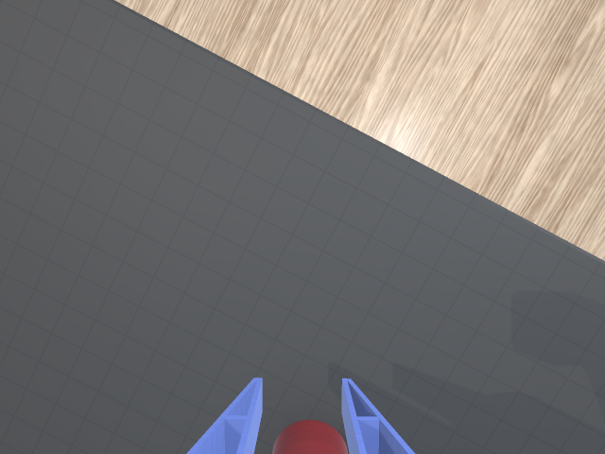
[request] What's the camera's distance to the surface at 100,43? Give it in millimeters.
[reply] About 165 mm.
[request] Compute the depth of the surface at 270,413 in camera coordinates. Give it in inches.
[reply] About 7 in.
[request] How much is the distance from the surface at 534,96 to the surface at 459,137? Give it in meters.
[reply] About 0.22 m.
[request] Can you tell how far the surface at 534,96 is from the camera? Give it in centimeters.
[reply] About 88 cm.
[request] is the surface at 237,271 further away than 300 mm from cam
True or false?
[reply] False.
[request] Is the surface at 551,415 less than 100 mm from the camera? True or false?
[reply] False.
